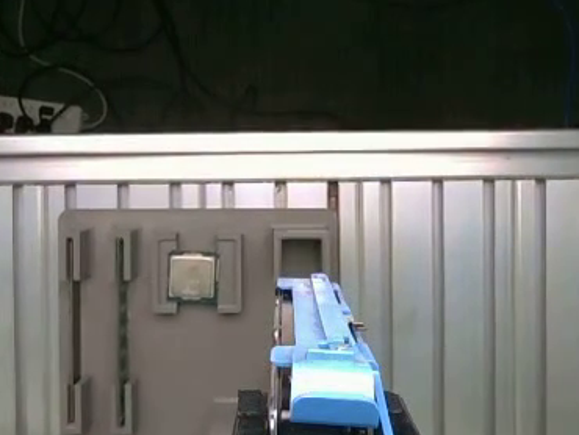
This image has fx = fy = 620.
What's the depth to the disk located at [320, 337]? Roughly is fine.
about 0.16 m
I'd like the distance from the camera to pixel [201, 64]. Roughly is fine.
about 1.29 m
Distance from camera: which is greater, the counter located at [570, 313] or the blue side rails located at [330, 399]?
the counter
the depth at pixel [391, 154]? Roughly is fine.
about 0.47 m
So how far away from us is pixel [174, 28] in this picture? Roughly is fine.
about 1.29 m
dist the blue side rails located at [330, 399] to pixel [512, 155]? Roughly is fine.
about 0.39 m
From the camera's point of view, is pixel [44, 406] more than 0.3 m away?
yes
